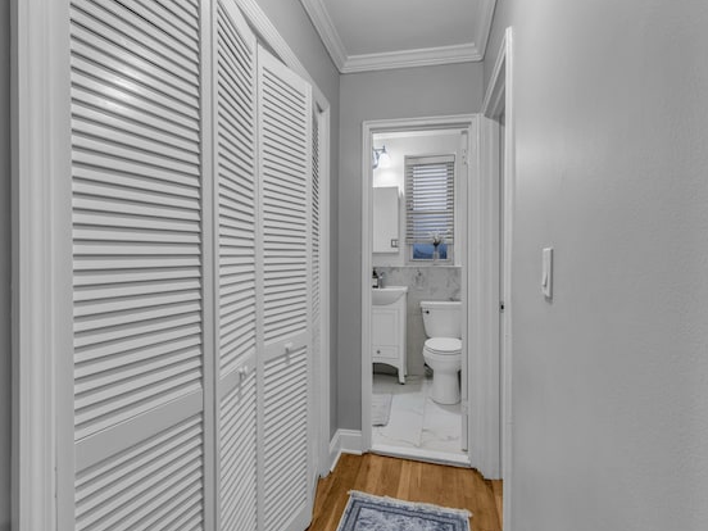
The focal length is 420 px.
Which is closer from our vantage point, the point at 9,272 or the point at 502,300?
the point at 9,272

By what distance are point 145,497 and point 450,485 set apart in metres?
2.03

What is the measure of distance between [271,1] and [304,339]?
1477mm

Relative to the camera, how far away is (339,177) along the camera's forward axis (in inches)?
112

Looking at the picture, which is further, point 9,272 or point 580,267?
point 580,267

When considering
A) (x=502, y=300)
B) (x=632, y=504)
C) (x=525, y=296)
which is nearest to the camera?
(x=632, y=504)

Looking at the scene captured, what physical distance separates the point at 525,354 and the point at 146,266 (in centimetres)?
116

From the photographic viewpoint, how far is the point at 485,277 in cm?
261

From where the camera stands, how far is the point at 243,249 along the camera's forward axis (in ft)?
4.75

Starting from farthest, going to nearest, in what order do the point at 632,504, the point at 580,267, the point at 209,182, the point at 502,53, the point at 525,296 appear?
the point at 502,53, the point at 525,296, the point at 209,182, the point at 580,267, the point at 632,504

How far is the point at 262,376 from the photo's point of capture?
163cm

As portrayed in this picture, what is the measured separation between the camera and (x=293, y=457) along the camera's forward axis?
1.92m

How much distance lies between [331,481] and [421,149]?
347 cm

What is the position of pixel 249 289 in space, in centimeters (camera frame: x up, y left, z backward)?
(-9, 38, -151)

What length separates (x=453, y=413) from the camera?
11.8 ft

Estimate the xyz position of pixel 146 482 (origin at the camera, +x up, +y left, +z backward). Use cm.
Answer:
(-47, 45, -90)

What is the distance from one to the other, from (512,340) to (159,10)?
1515 millimetres

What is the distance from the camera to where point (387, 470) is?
8.61 feet

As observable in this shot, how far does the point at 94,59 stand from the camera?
75 centimetres

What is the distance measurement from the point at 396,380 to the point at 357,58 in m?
3.14

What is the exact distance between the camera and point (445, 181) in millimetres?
4603

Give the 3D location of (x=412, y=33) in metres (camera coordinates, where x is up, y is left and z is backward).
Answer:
(1.38, -0.35, -2.54)

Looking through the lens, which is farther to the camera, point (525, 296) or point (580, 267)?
point (525, 296)
